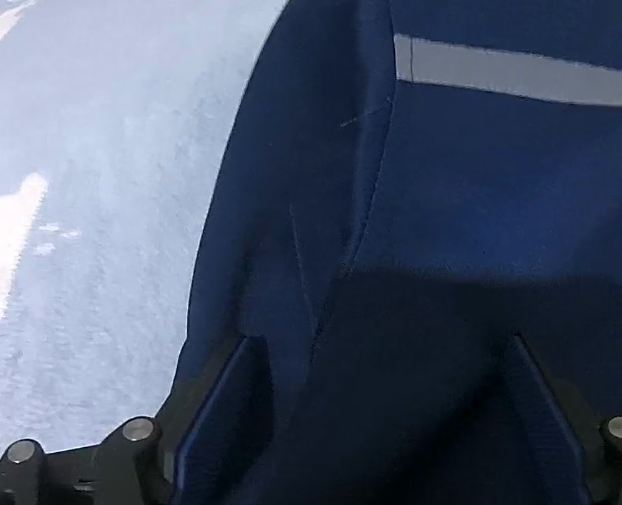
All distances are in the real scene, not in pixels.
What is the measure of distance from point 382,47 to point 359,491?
14.1 centimetres

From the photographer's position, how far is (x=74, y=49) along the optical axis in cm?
28.5

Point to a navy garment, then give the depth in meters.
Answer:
(544,187), 0.122 meters

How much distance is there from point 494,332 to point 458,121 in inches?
2.77

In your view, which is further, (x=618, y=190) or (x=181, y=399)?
(x=618, y=190)

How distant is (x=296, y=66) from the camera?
0.152 meters

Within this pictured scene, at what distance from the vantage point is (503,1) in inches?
6.38

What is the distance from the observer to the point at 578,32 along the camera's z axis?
6.20 inches

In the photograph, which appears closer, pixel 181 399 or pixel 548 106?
pixel 181 399

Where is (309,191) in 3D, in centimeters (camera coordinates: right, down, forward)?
(-0.1, -1.8, 12.8)

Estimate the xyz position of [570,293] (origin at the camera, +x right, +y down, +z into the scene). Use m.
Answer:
(0.073, 0.013, 0.109)

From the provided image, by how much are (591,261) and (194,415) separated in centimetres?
11.5

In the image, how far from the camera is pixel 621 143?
129 mm

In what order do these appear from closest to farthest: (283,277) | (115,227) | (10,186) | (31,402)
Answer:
(283,277), (31,402), (115,227), (10,186)

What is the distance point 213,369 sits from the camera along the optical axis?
0.321 feet

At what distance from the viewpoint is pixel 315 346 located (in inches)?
4.18

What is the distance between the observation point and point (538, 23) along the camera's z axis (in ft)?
0.519

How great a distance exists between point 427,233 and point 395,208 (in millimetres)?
11
